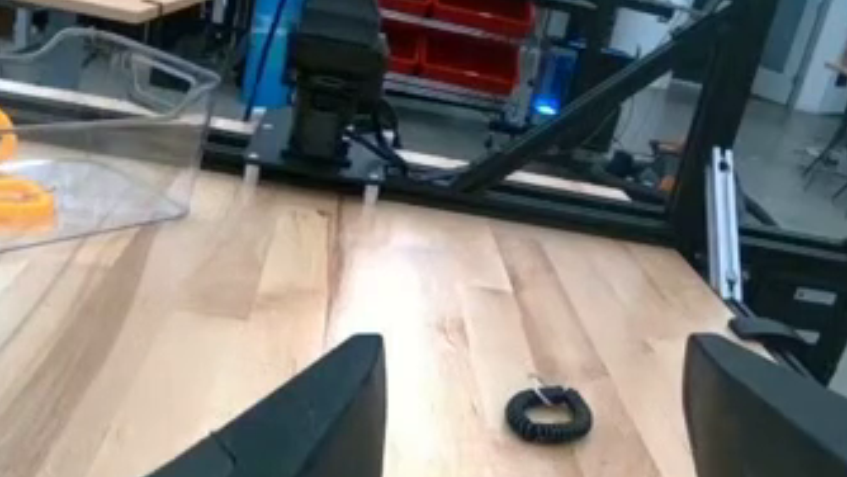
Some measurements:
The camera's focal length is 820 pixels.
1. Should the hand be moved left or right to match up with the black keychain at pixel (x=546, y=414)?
Right!
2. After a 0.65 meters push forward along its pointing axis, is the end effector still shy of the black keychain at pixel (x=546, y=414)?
nope
